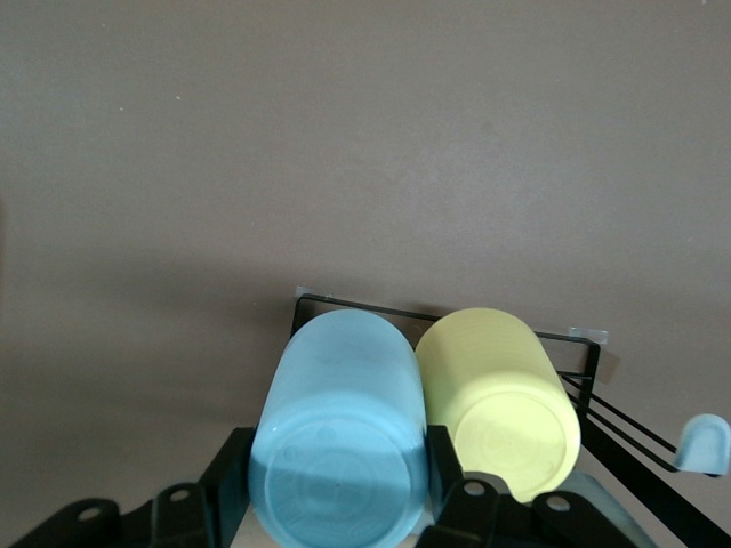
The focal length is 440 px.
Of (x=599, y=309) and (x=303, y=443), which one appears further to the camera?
(x=599, y=309)

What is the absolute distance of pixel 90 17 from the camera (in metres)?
0.300

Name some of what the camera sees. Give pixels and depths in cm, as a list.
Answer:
- light blue cup (339, 438): 13.4 cm

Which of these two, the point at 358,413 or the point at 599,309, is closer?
the point at 358,413

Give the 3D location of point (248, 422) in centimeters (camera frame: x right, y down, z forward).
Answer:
(-9.2, 11.0, 33.8)

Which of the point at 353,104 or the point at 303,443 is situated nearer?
the point at 303,443

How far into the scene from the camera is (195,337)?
329mm

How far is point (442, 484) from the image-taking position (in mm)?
120

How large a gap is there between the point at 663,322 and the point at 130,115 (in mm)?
425

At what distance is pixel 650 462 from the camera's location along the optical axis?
35.6cm

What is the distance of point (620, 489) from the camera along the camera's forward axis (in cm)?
35.9

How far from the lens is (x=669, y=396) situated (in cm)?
34.9

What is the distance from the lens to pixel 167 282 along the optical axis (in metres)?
0.324

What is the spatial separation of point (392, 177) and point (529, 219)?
0.351 ft

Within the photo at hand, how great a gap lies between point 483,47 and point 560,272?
0.568ft

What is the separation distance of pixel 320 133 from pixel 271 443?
0.238m

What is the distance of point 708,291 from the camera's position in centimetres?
34.0

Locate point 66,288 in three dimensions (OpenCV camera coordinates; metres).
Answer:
(-0.221, 0.007, 0.321)
